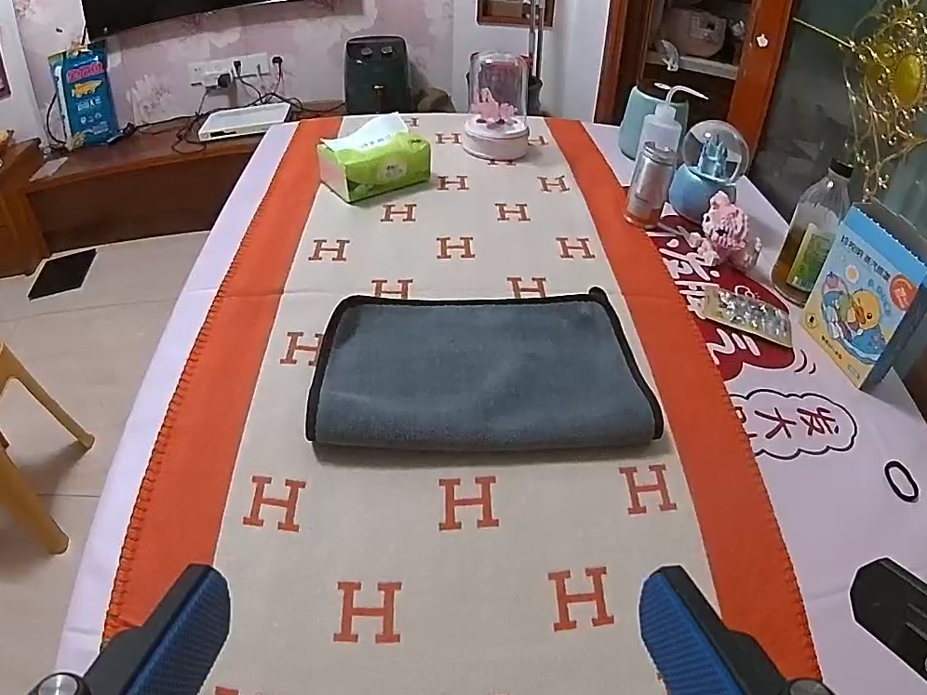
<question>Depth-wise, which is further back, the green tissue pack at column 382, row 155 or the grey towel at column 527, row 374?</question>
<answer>green tissue pack</answer>
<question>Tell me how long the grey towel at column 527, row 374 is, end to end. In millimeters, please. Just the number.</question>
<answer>295</answer>
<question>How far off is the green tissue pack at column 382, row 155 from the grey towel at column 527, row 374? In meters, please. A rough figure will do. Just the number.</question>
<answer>0.40</answer>
